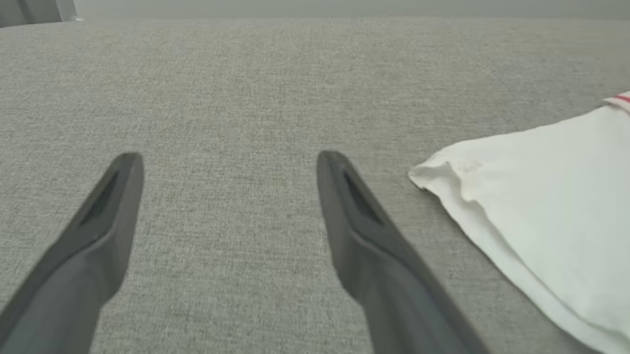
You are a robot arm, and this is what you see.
Operator: Say which is more distant from the camera: point [318, 137] or point [403, 346].
Robot: point [318, 137]
Operator: Is the camera more than 16 cm away from point [268, 147]? Return a boolean.
Robot: true
Operator: How far away from the viewer does point [303, 175] sit?
Robot: approx. 21.0 cm
Operator: Give me the depth of point [499, 241].
Robot: approx. 19.0 cm
Operator: What's the depth of point [601, 141] in this frame?
Robot: approx. 23.9 cm
Operator: How far apart are point [386, 186] and point [601, 141] in real space, point to point?
Robot: approx. 10.9 cm
Operator: What's the distance from my viewpoint to point [386, 186]?
Robot: approx. 20.9 cm
